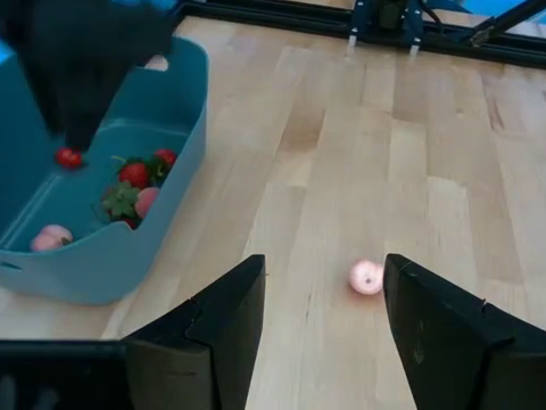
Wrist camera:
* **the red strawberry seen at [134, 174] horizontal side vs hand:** Left
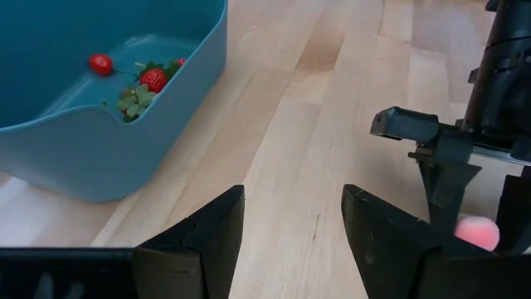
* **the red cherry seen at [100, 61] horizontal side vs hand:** Left
